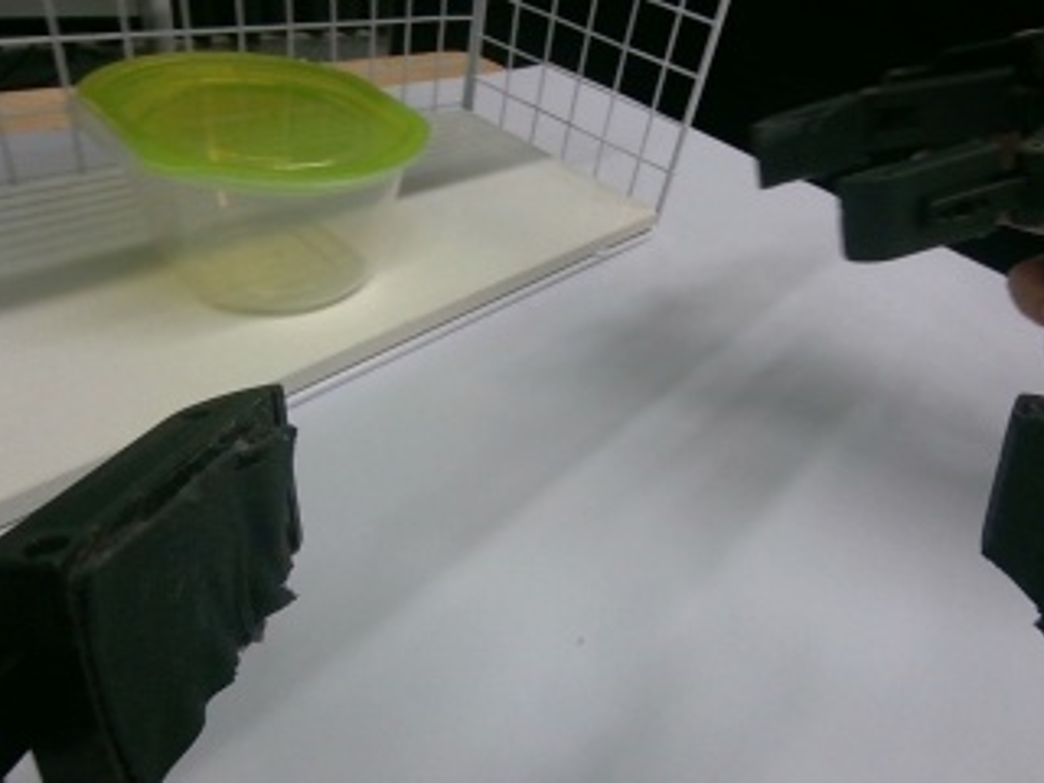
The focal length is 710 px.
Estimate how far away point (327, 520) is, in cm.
21.4
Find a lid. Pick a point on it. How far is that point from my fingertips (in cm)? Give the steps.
Where the fingertips would meet: pixel (634, 439), depth ≈ 11.4 cm
Lid: pixel (256, 122), depth ≈ 24.9 cm
Forward = object depth − fingertip depth = 24.9 − 11.4 = 13.5 cm
Right of the fingertips ≈ -12.2 cm
Down from the fingertips ≈ -10.3 cm
Distance = √(forward² + right² + down²) = √(13.5² + (-12.2)² + (-10.3)²) = 20.9 cm
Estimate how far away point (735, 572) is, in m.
0.234
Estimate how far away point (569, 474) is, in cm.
25.1
